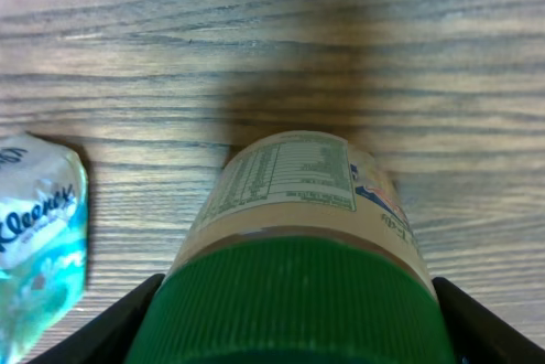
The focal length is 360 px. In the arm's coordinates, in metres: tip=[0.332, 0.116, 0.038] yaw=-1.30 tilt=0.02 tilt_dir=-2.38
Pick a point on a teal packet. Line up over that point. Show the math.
Teal packet: at (24, 178)
Where the gripper would land: (308, 204)
Error right in the image ~ -0.084 m
Error up in the image ~ 0.022 m
Image right, in the arm's axes = (cos(yaw), sin(yaw)) = (cos(-1.30), sin(-1.30)) = (0.267, -0.964)
Image up, in the arm's axes = (-sin(yaw), cos(yaw)) = (0.964, 0.267)
Move = error right * image right + error up * image up = -0.084 * (0.267, -0.964) + 0.022 * (0.964, 0.267) = (-0.001, 0.087) m
Target = tip + move = (0.332, 0.116) + (-0.001, 0.087) = (0.331, 0.203) m
Length of the move = sqrt((-0.001)**2 + 0.087**2) = 0.087 m
Lined up before the move (within 0.02 m)? 0.087 >= 0.02, so no
